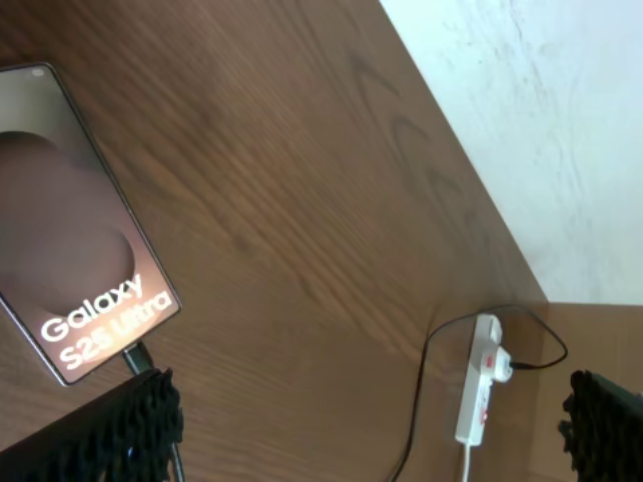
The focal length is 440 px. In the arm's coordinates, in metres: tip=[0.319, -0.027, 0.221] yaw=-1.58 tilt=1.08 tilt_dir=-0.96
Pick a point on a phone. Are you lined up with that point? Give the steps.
Phone: pixel (48, 234)
Spot straight below the gripper: (1, 323)
Gap right in the image ≈ 0.014 m
Gap up in the image ≈ 0.047 m
Image right, in the arm's axes = (cos(yaw), sin(yaw)) = (cos(-1.58), sin(-1.58)) = (-0.009, -1.000)
Image up, in the arm's axes = (-sin(yaw), cos(yaw)) = (1.000, -0.009)
Move = gap right × image right + gap up × image up = 0.014 × (-0.009, -1.000) + 0.047 × (1.000, -0.009) = (0.047, -0.014) m
New position = tip + move = (0.319, -0.027) + (0.047, -0.014) = (0.366, -0.041) m
Length of the move = √(0.047² + (-0.014)²) = 0.049 m
Lined up (within 0.02 m)? 0.049 ≥ 0.02, so no
